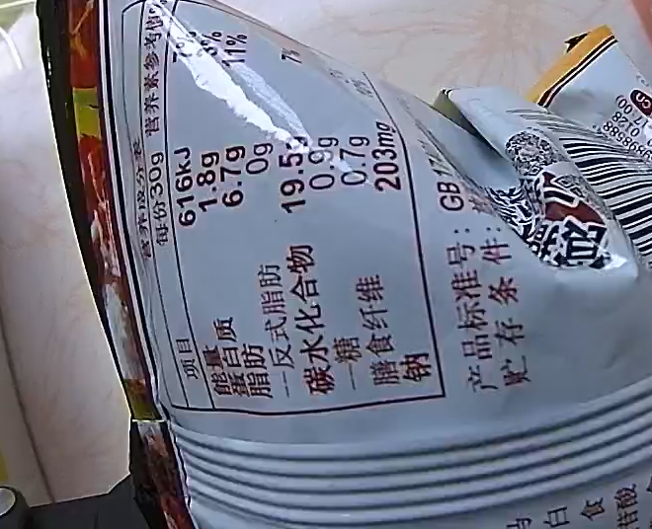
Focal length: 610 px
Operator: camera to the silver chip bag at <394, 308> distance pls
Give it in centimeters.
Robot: Around 6.2 centimeters
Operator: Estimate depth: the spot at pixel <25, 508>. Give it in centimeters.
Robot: Around 8.1 centimeters
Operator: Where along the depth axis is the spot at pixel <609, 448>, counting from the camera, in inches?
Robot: Around 2.5 inches
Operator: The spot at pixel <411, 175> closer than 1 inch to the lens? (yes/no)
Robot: No
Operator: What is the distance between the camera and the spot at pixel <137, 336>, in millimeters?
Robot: Around 75 millimeters
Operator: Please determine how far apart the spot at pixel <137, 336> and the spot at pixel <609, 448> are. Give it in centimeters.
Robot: Around 5.9 centimeters
